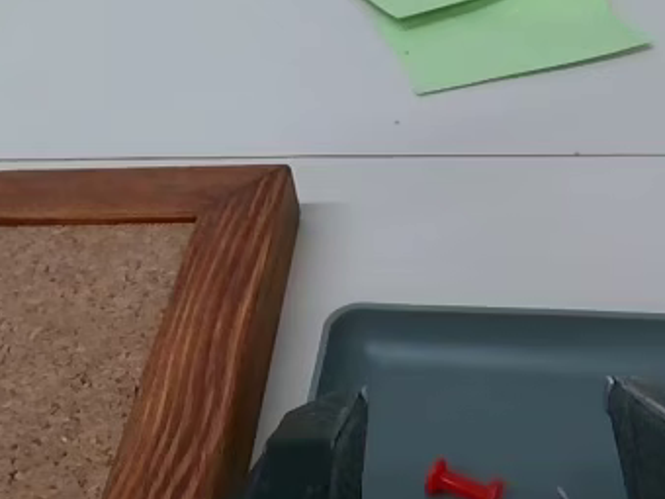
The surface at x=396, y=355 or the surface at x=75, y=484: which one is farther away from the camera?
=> The surface at x=396, y=355.
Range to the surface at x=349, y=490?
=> Looks like 7.6 centimetres.
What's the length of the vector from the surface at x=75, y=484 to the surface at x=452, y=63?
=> I get 17.6 centimetres.
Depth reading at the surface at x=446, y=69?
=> It's roughly 25.1 centimetres from the lens.
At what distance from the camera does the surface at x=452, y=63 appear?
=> About 25.3 centimetres from the camera.
